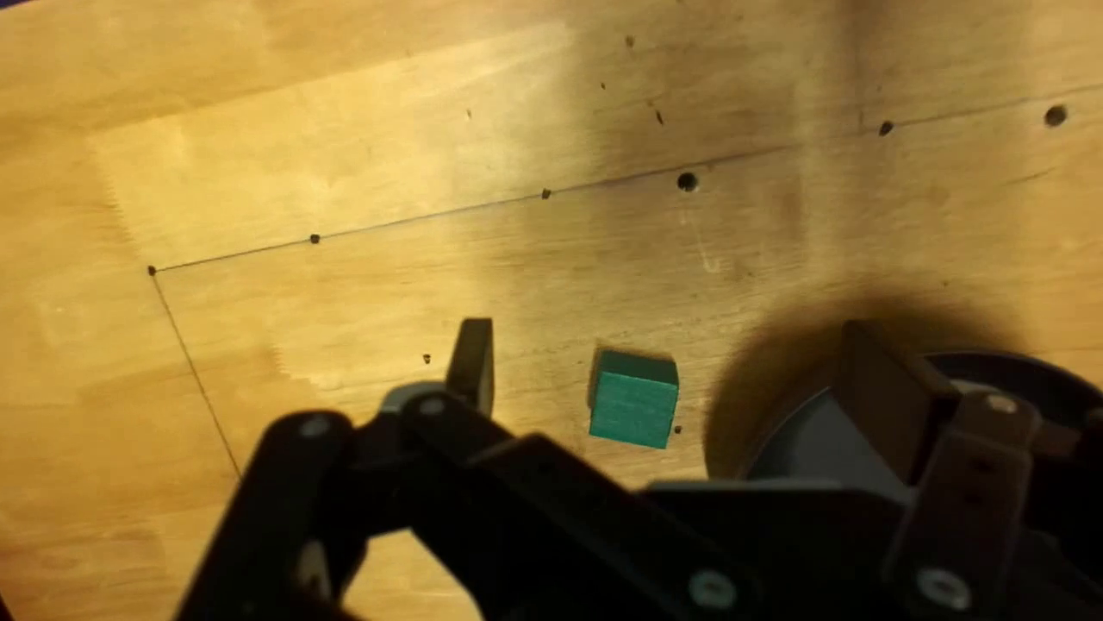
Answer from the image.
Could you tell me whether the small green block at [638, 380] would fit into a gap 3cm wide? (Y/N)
N
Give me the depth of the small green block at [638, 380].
362mm
